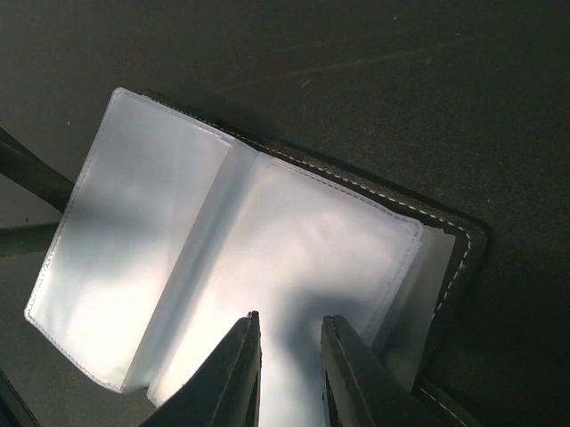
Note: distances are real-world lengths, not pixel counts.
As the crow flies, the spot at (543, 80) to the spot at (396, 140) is 3.9 cm.
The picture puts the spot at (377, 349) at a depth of 9.3 cm.
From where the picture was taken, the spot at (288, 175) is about 11.0 cm away.
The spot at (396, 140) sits 10.5 cm from the camera.
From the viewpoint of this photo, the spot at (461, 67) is 9.9 cm away.
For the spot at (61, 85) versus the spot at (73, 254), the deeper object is the spot at (61, 85).
